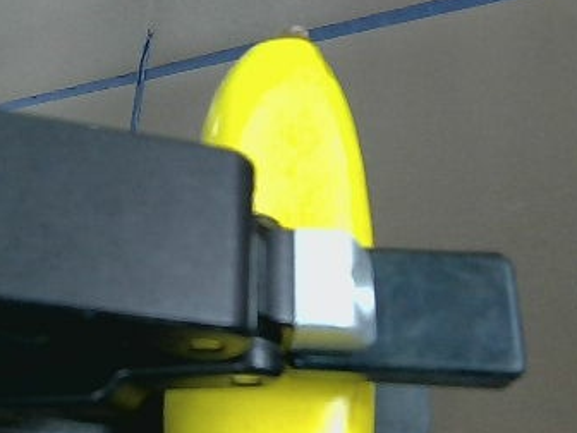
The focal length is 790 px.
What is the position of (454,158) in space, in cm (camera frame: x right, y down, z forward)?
(9.0, -3.1, 45.0)

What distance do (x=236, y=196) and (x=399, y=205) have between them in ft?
1.174

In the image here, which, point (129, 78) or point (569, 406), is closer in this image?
point (569, 406)

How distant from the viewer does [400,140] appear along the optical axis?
47.5 cm

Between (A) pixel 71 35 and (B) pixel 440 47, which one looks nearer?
(B) pixel 440 47

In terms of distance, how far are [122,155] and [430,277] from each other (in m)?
0.051

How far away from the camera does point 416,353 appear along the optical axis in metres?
0.122

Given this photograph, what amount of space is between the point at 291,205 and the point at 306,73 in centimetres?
2.6

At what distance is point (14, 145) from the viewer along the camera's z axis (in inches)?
4.20

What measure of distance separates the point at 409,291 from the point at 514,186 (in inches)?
12.46

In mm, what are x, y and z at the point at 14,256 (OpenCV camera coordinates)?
(-36, 5, 102)

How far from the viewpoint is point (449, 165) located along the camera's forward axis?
1.481 ft

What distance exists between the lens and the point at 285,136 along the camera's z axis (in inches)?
5.33

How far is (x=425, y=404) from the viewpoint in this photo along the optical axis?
0.503ft

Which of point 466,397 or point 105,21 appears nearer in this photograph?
point 466,397

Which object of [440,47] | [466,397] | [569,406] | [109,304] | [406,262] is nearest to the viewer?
[109,304]

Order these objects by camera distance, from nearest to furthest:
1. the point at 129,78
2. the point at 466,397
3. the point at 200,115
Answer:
the point at 466,397 < the point at 200,115 < the point at 129,78

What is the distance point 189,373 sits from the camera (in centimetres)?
11.6

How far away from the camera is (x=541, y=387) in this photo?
39.4 cm

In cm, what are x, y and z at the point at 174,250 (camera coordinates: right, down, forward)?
(-1.6, 0.5, 10.9)

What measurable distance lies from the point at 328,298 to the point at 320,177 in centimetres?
2.5

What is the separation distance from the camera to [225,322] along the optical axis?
106 millimetres
